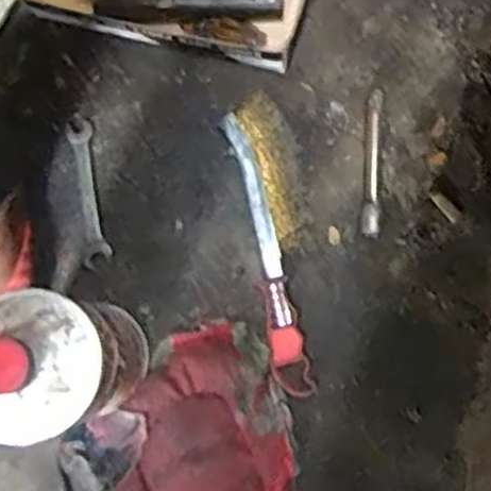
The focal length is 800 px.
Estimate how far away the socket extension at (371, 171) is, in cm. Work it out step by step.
Opposite edges: (376, 88), (369, 237)
Real span across the line of sight ≈ 12.6 cm
Span in the image = √((376 − 369)² + (237 − 88)²) = 149 px
Depth = focal length × real span / span in the image = 800 × 12.6 / 149 = 67.7 cm
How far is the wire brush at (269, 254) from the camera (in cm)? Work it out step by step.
Opposite edges: (236, 114), (291, 364)
Real span across the line of sight ≈ 20.9 cm
Span in the image = √((291 − 236)² + (364 − 114)²) = 256 px
Depth = focal length × real span / span in the image = 800 × 20.9 / 256 = 65.3 cm
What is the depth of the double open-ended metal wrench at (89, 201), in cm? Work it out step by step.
Opposite edges: (78, 116), (97, 256)
Real span across the line of sight ≈ 11.8 cm
Span in the image = √((97 − 78)² + (256 − 116)²) = 141 px
Depth = focal length × real span / span in the image = 800 × 11.8 / 141 = 67.0 cm
